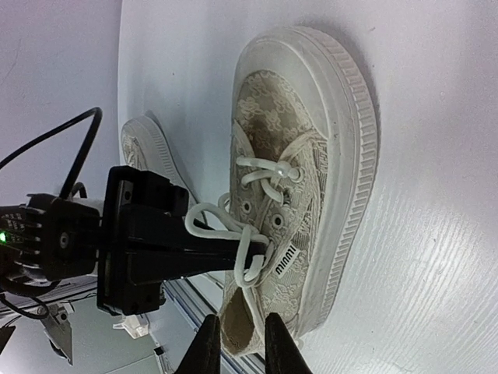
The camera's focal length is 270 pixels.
What lateral correction lines the TCP up with the sole at (x=345, y=121) (inches)? Format: JSON Count right as positive.
=> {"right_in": 2.0}
Quick one: fingertip distance to the shoe at (x=305, y=142) (inches)? Format: JSON
=> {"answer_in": 3.7}
Along the gripper's pointing direction, how far is the fingertip plane from the sole at (x=345, y=121) (inches)? Format: JSON
=> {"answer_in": 2.8}
Need the vertical delta between the gripper's pointing axis and the sole at (x=345, y=121) in gripper coordinates. [inches] Format: JSON Positive means down.
=> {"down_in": -2.4}
